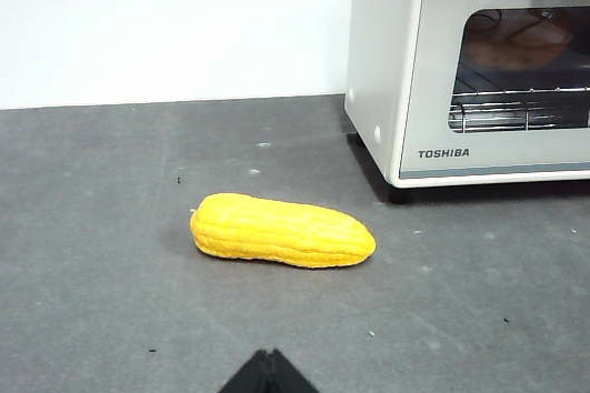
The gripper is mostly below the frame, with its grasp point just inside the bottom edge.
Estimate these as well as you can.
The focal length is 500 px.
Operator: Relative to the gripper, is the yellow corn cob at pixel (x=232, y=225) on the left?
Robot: Yes
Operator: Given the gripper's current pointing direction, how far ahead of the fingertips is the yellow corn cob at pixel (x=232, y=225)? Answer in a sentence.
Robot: Projected onto the approach axis, the distance from the fingertips to the yellow corn cob at pixel (x=232, y=225) comes to 24 centimeters.
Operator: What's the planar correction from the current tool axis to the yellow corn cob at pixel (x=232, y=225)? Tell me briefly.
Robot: Move 3 centimeters left and 3 centimeters down.
